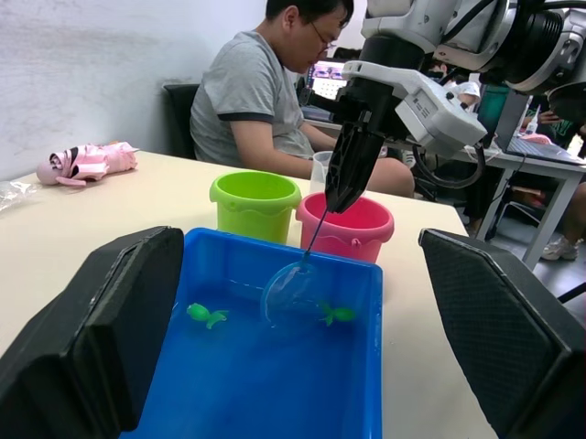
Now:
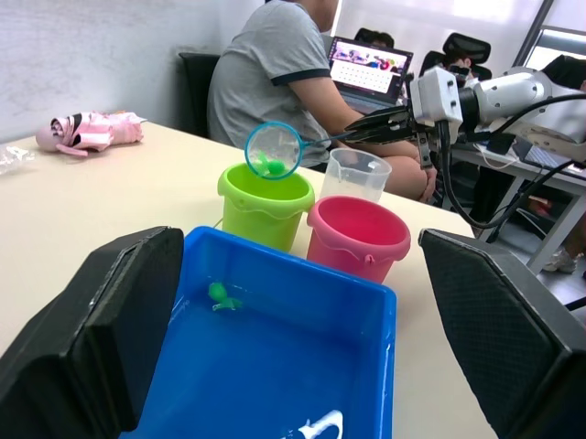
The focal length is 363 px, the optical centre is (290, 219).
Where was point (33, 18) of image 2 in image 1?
[27, 65]
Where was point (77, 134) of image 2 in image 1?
[75, 166]
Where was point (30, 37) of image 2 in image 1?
[26, 82]
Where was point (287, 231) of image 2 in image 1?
[278, 229]
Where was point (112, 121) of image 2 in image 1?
[106, 151]
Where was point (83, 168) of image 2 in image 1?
[83, 197]
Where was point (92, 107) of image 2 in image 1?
[86, 141]
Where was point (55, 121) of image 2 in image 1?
[53, 155]
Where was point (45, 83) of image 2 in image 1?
[41, 123]
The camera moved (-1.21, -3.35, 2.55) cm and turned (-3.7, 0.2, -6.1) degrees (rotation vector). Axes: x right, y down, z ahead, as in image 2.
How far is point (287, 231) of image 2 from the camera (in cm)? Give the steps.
In image 1: (278, 229)
Lens distortion: small
With the camera's turn undone = (278, 229) rotated by (3.7, -0.2, 6.1) degrees = (277, 204)
Parallax in y = 204 − 231 = -27 px
Pixels from centre = 204 − 219 = -15 px
Depth = (focal length × move down − pixels from centre × move ahead) / parallax = (363 × (-3.35) − (-15) × 2.55) / (-27) = (-1216.05 − (-38.25)) / (-27) = -1177.8 / (-27) = 43.6 cm
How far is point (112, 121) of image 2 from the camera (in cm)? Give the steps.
In image 1: (106, 151)
Lens distortion: small
With the camera's turn undone = (106, 151) rotated by (3.7, -0.2, 6.1) degrees = (111, 107)
Parallax in y = 107 − 121 = -14 px
Pixels from centre = 107 − 219 = -112 px
Depth = (focal length × move down − pixels from centre × move ahead) / parallax = (363 × (-3.35) − (-112) × 2.55) / (-14) = (-1216.05 − (-285.6)) / (-14) = -930.45 / (-14) = 66.5 cm
